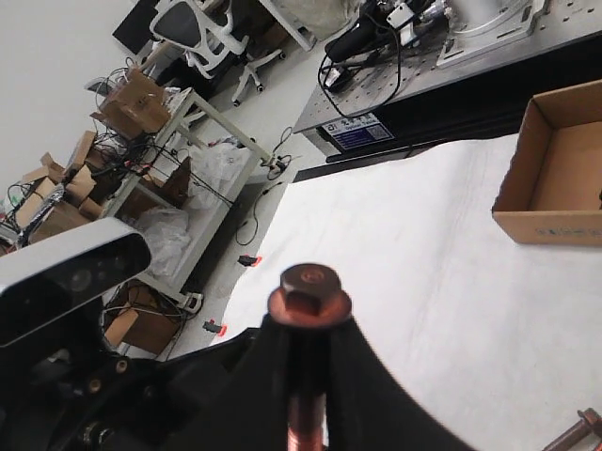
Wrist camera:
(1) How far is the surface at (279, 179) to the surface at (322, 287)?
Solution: Somewhere around 275.1 cm.
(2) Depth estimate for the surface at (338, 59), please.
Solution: The camera is 83.2 cm from the surface at (338, 59).
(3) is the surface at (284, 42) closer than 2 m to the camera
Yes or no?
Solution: no
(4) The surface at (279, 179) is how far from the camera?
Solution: It's 284.7 cm away.
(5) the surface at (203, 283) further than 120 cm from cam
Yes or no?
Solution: yes
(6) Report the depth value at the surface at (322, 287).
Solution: 10.7 cm.
